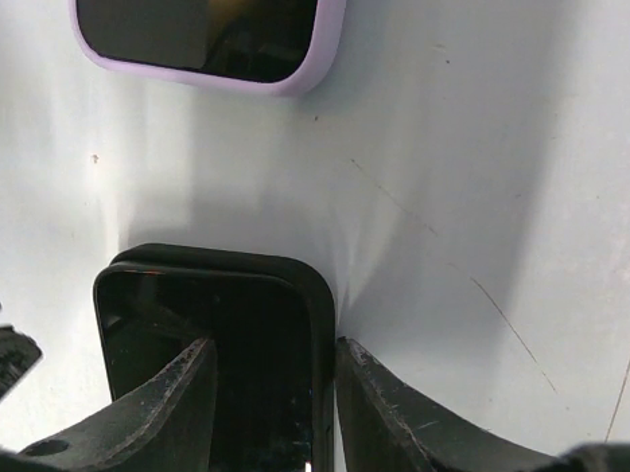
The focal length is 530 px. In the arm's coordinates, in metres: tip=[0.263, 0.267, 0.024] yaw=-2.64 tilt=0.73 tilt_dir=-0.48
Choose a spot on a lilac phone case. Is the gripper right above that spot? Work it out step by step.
Lilac phone case: at (317, 65)
Where the gripper would land: (269, 341)
Error right in the picture ~ 0.013 m
Error up in the picture ~ 0.072 m
Picture right, in the arm's axes = (cos(yaw), sin(yaw)) = (cos(-2.64), sin(-2.64)) = (-0.877, -0.481)
Picture up, in the arm's axes = (-sin(yaw), cos(yaw)) = (0.481, -0.877)
Move = error right * picture right + error up * picture up = 0.013 * (-0.877, -0.481) + 0.072 * (0.481, -0.877) = (0.023, -0.069) m
Target = tip + move = (0.263, 0.267) + (0.023, -0.069) = (0.286, 0.198) m
Distance to move = sqrt(0.023**2 + (-0.069)**2) = 0.073 m
Lined up (within 0.02 m)? 0.073 >= 0.02, so no
